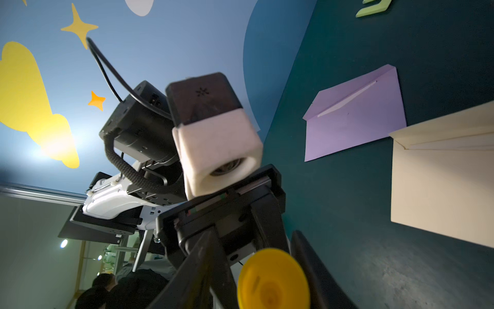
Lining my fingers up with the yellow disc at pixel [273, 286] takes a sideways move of 5mm to the right.
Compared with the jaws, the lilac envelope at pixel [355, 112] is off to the right.
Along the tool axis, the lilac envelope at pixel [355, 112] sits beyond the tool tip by 267mm.
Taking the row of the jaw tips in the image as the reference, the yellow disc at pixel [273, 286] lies below it.
